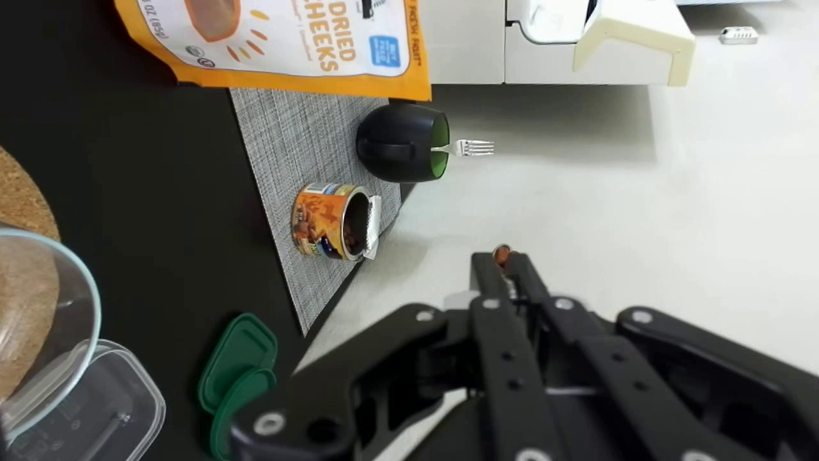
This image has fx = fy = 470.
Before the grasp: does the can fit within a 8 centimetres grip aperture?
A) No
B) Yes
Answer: A) No
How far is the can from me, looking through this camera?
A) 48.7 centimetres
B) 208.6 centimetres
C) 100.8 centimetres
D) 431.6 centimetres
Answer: A) 48.7 centimetres
